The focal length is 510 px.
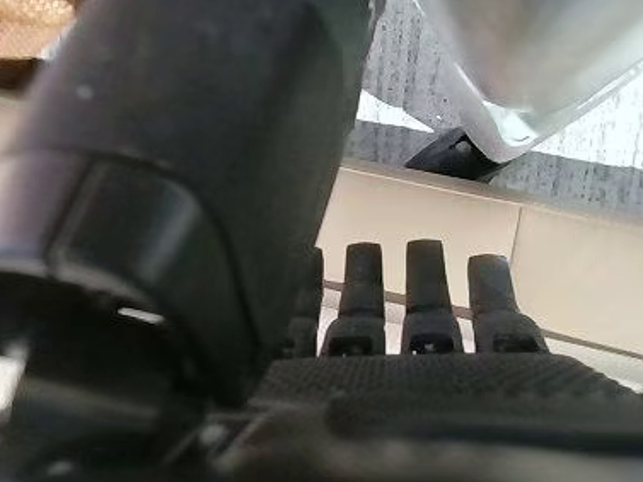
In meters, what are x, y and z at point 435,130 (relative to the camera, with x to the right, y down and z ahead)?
(0.130, -0.127, 0.573)

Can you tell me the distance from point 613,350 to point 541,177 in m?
0.227

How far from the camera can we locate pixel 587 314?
0.320 m

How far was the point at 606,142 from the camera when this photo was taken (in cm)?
47.7

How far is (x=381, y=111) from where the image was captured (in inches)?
23.03

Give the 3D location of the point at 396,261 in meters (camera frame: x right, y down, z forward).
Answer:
(0.051, 0.014, 0.347)

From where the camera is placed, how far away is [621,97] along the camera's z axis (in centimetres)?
46.7

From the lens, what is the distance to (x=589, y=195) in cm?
49.1

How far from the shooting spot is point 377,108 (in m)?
0.585

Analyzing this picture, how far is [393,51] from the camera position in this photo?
57.1 centimetres

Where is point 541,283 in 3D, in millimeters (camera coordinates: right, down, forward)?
(143, 28, 325)

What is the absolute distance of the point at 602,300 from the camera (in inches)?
12.54

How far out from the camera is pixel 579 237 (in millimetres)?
318
